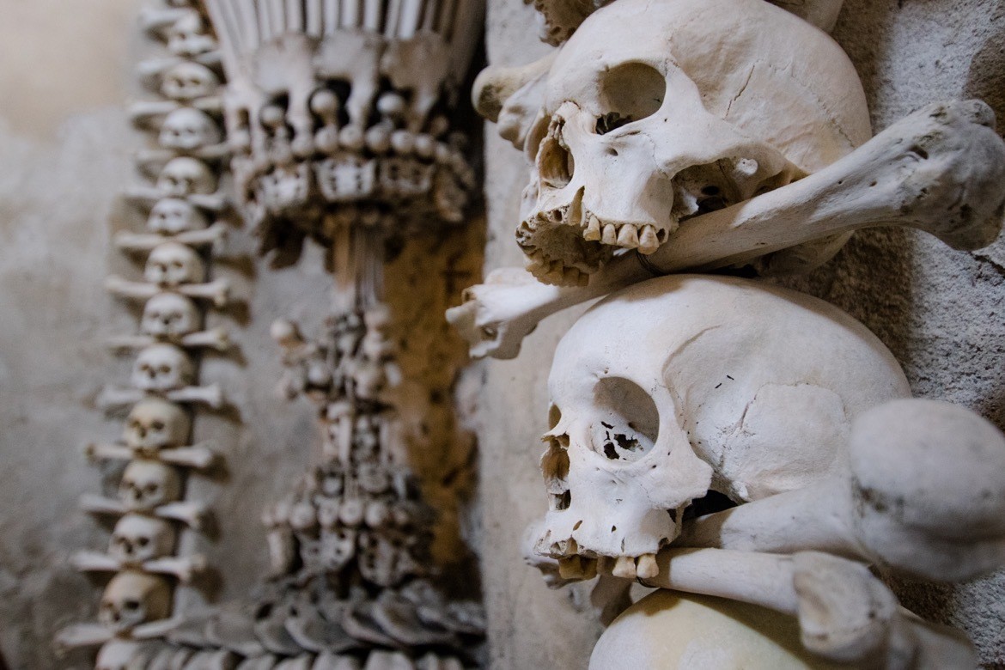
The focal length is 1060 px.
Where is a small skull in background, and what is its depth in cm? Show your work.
Location: (134, 600)
Opposite edges: (98, 614), (170, 587)
Span in the image = √((170 − 98)² + (614 − 587)²) = 77 px
Real span ≈ 15.9 cm
Distance from the camera = focal length × real span ÷ span in the image = 1060 × 15.9 ÷ 77 = 218.9 cm
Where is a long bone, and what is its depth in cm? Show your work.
Location: (153, 565)
Opposite edges: (70, 561), (205, 568)
Span in the image = √((205 − 70)² + (568 − 561)²) = 135 px
Real span ≈ 28.5 cm
Distance from the camera = focal length × real span ÷ span in the image = 1060 × 28.5 ÷ 135 = 223.8 cm
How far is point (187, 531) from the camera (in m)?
2.325
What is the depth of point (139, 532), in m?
2.238
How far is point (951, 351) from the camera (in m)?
1.075
